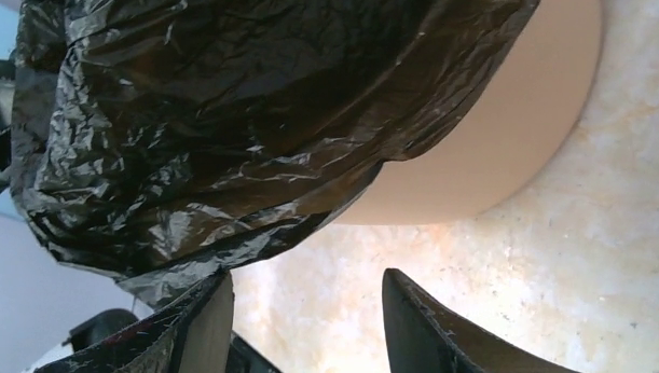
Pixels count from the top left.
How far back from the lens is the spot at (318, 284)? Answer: Its depth is about 42.3 cm.
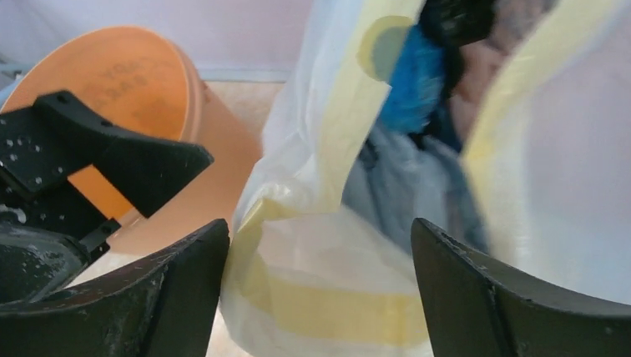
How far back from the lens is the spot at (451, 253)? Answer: Its depth is about 10.2 cm.
